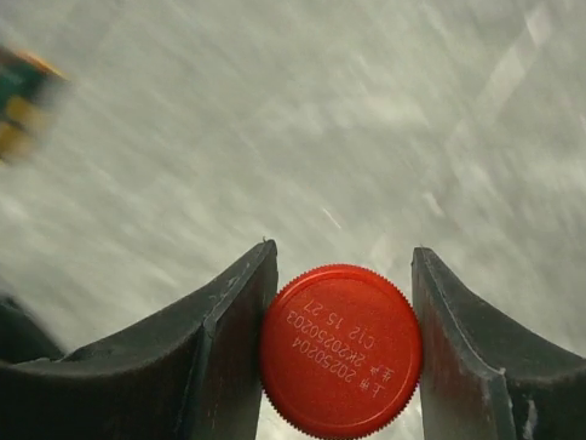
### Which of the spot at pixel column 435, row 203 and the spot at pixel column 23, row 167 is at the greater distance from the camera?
The spot at pixel column 23, row 167 is deeper.

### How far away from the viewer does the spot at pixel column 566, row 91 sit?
It's about 35.7 cm away.

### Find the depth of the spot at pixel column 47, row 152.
50.6 cm, roughly.

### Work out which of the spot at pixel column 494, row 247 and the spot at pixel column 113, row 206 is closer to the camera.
The spot at pixel column 494, row 247 sits closer.

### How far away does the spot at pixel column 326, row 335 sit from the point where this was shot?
Its depth is about 11.6 cm.

